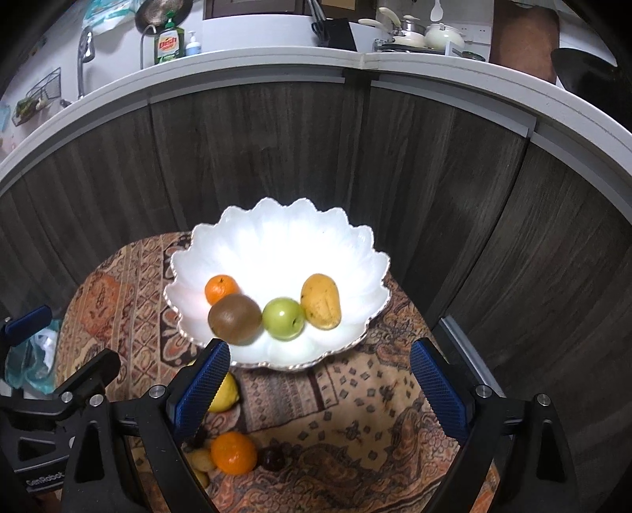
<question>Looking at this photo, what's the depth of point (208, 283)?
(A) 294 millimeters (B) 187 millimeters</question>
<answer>(A) 294 millimeters</answer>
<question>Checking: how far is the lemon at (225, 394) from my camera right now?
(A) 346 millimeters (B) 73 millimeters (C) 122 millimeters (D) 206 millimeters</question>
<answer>(D) 206 millimeters</answer>
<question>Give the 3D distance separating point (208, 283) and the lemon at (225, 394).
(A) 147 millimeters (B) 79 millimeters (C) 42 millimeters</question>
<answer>(A) 147 millimeters</answer>
